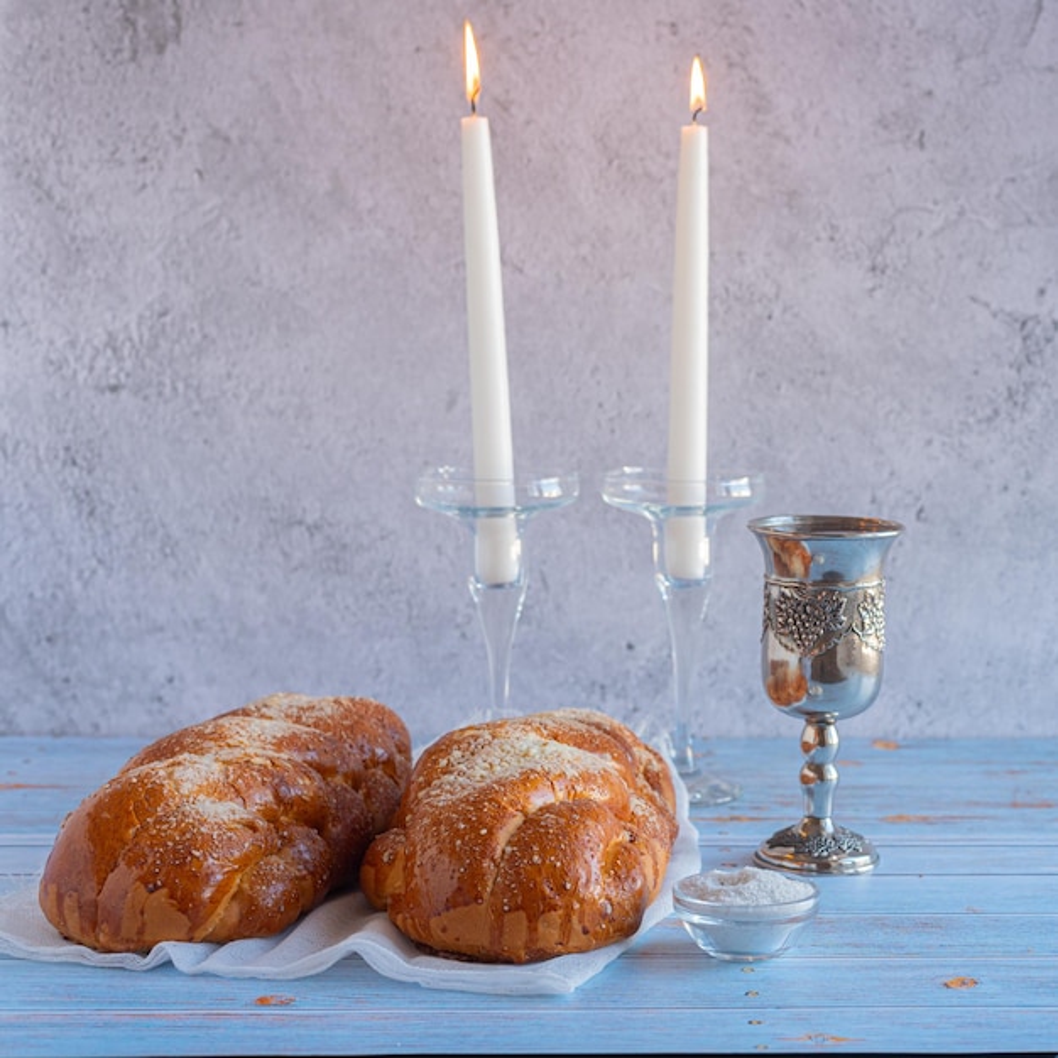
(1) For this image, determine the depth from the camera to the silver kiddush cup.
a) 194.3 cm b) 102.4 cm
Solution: b
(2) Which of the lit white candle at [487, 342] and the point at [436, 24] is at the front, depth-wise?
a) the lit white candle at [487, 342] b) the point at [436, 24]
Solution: a
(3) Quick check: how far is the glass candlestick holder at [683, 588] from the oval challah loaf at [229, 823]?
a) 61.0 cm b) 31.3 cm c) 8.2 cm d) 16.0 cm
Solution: b
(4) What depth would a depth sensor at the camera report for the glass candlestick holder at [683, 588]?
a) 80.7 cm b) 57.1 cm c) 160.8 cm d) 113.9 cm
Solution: d
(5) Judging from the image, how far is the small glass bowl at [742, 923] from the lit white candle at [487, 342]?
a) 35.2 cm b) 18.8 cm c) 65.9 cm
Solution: a
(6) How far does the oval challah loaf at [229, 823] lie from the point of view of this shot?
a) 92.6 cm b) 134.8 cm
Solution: a
